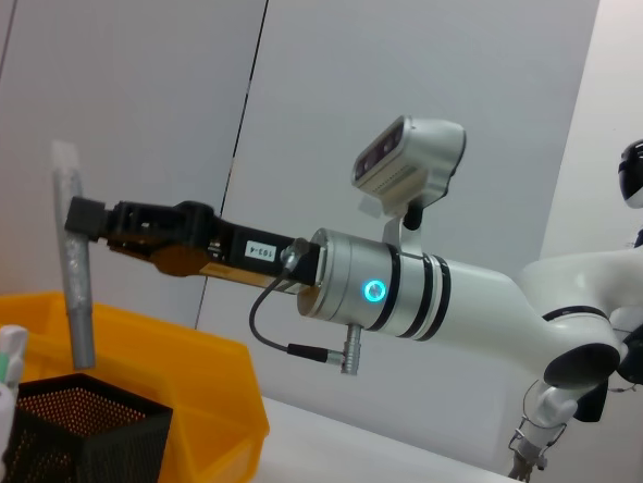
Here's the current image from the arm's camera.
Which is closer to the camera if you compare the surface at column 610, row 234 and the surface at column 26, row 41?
For the surface at column 610, row 234 versus the surface at column 26, row 41, closer to the camera is the surface at column 26, row 41.
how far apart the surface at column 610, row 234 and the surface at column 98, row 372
The direct distance between the surface at column 610, row 234 and the surface at column 98, row 372 works out to 216.5 centimeters.
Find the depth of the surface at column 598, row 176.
Along the camera's viewing axis, the surface at column 598, row 176 is 229.5 centimeters out.
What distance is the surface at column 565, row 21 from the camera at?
The range from the camera to the surface at column 565, row 21 is 76.4 centimeters.
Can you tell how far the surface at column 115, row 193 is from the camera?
The photo places the surface at column 115, row 193 at a depth of 65.4 centimeters.
